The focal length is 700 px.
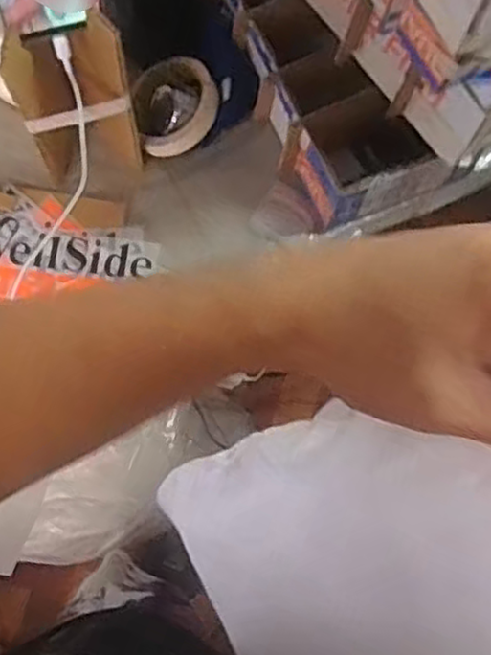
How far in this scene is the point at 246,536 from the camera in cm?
44.4

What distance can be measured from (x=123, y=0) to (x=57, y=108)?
0.534 feet

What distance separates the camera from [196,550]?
0.491 m

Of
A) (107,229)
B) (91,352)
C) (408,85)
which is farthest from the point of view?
(107,229)

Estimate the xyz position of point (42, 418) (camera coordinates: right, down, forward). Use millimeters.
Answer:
(-79, 36, 267)

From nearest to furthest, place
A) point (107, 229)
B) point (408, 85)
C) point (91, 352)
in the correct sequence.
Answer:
1. point (91, 352)
2. point (408, 85)
3. point (107, 229)

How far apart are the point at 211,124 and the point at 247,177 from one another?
68 mm

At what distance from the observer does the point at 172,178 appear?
0.712m

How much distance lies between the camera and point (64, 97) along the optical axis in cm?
58.4

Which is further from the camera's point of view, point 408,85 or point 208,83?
point 208,83

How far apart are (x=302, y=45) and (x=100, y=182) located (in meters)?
0.246

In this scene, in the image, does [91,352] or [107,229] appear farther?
[107,229]

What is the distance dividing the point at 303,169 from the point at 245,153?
0.066 meters

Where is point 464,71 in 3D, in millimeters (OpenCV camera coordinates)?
(157, -184, 532)

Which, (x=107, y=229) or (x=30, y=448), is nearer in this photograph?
(x=30, y=448)

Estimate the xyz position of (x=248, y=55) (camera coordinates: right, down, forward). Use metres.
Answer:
(0.001, -0.265, 0.706)

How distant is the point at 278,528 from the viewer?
41.9 cm

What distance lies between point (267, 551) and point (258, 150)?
0.442m

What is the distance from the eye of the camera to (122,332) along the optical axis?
0.867ft

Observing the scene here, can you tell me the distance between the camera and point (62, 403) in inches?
10.47

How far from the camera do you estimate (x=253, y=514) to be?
0.437 meters

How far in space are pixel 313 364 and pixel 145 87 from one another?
537 mm

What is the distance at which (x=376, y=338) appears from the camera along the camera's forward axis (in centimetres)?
24.7
